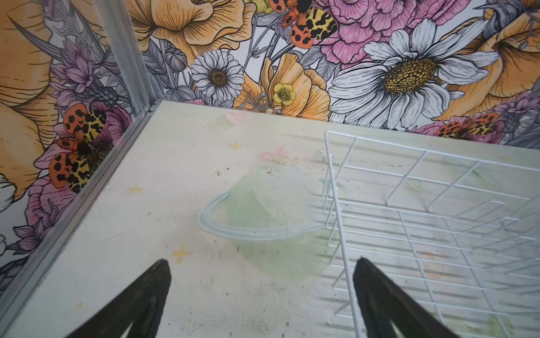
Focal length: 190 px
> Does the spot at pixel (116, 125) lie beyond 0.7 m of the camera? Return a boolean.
False
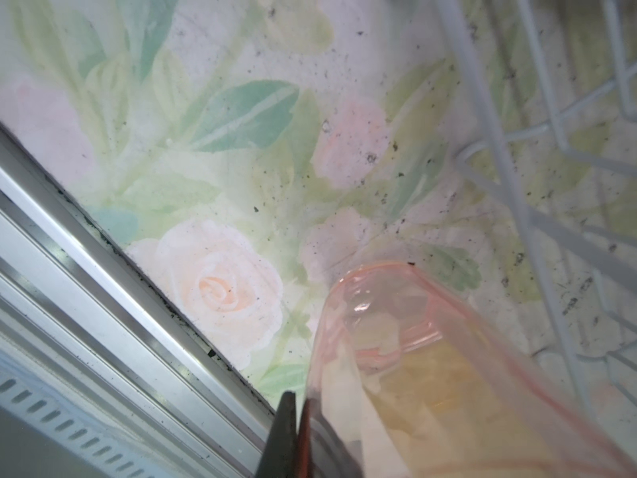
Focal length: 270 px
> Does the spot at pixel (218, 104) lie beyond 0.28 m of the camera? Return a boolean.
False
